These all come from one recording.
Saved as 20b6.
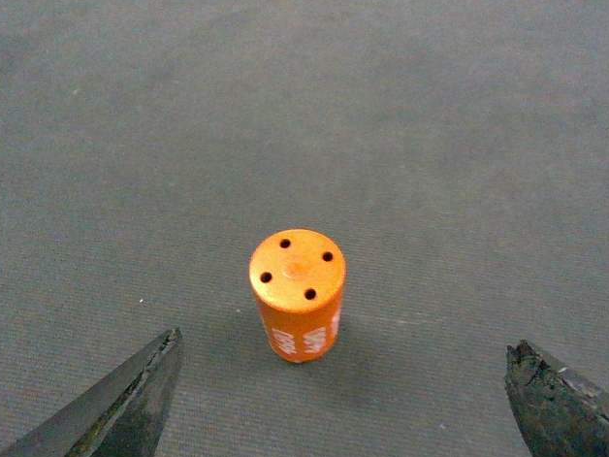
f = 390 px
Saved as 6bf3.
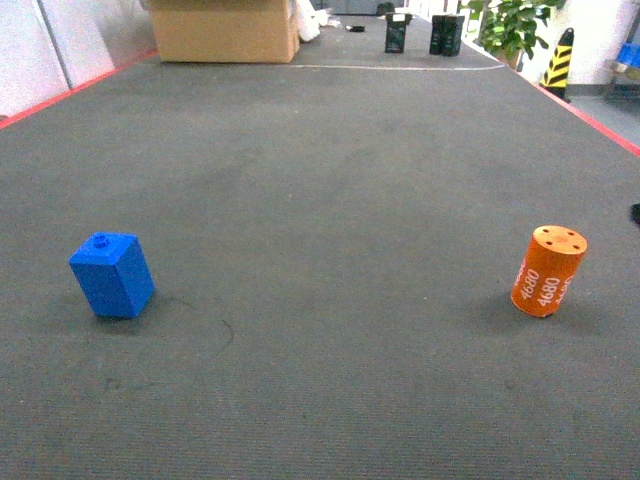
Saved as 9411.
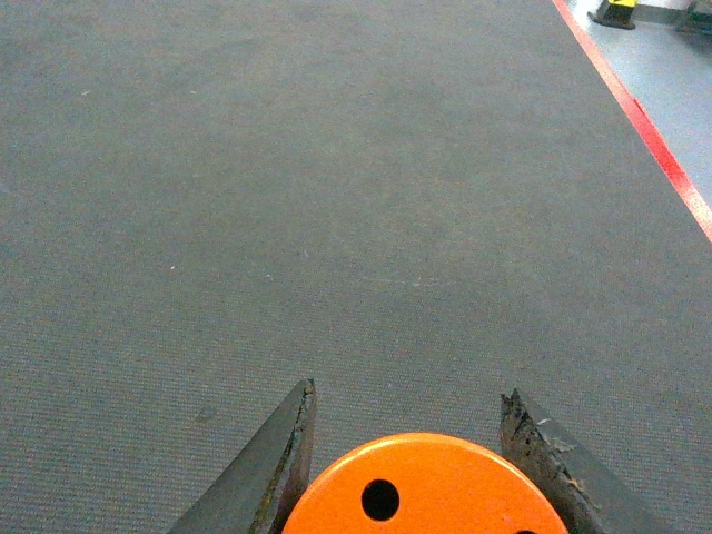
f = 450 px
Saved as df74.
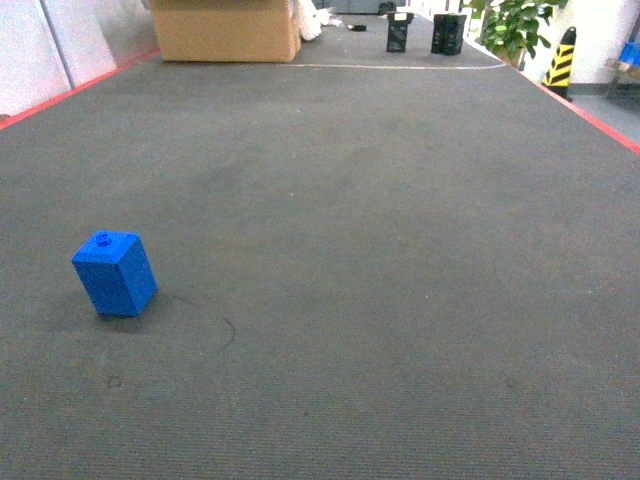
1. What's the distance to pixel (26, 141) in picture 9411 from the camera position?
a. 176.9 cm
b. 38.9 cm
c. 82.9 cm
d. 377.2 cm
b.
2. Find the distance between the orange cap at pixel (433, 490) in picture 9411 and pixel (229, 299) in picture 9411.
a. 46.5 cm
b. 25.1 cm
b.
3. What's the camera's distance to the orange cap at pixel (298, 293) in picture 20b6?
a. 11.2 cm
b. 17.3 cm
b.
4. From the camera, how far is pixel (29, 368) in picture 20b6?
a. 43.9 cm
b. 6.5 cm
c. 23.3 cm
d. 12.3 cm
c.
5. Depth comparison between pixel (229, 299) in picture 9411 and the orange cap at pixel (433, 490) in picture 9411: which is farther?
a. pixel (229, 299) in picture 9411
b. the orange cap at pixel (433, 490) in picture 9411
a.
